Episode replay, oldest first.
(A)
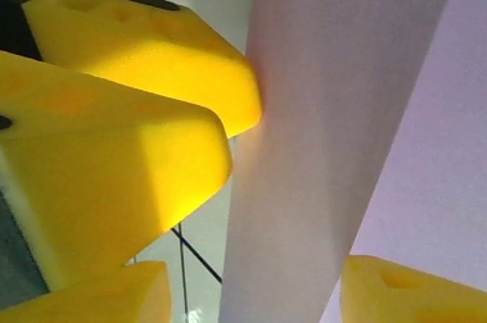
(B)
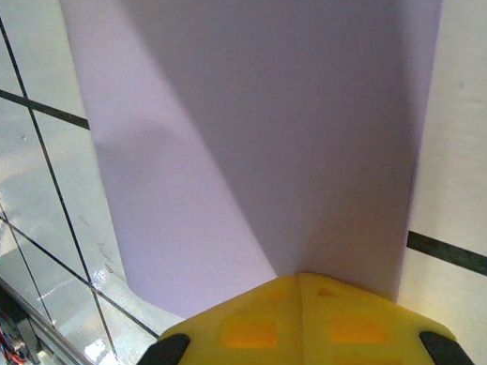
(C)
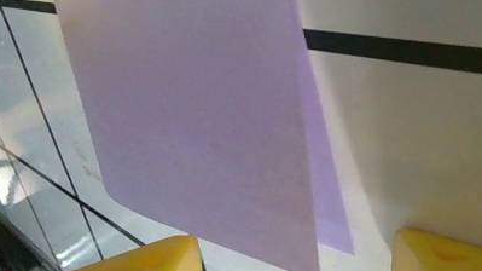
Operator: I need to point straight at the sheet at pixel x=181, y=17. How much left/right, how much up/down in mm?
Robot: 26 to the left, then 36 up
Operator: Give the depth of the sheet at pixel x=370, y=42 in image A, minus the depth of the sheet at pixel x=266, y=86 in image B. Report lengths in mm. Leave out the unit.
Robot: 67
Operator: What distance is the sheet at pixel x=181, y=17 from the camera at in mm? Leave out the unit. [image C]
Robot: 110
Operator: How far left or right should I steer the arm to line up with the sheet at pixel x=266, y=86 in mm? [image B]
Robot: 8 to the left
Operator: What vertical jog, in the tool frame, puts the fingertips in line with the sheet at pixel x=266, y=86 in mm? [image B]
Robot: 51 up
